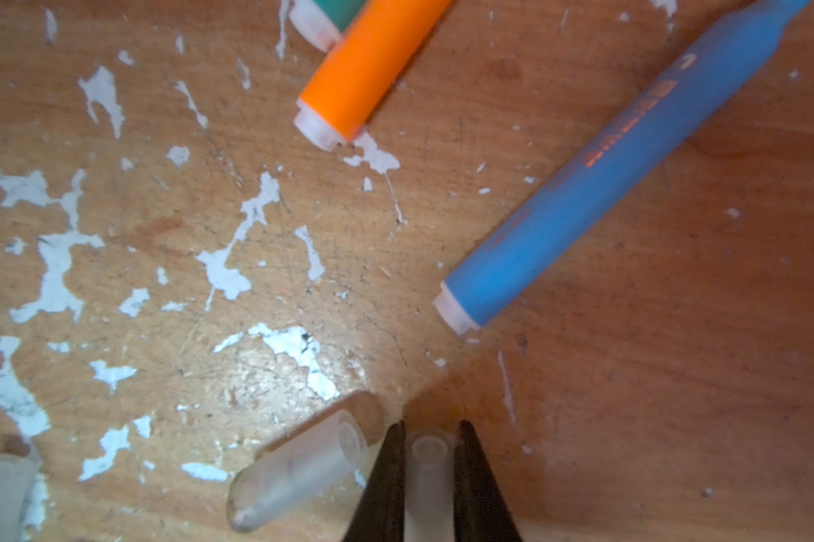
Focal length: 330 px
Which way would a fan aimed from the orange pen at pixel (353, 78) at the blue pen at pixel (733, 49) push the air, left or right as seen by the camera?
right
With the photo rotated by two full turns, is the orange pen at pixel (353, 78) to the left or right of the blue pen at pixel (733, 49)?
left
